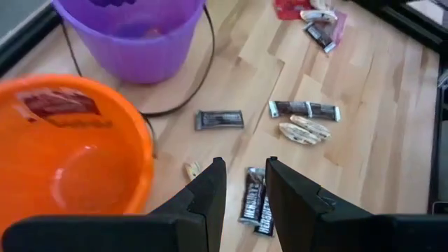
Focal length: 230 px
**Question:** L/R offset to the orange bucket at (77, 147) from the tips, in mm? Use signs: + is right.
**Answer:** -206

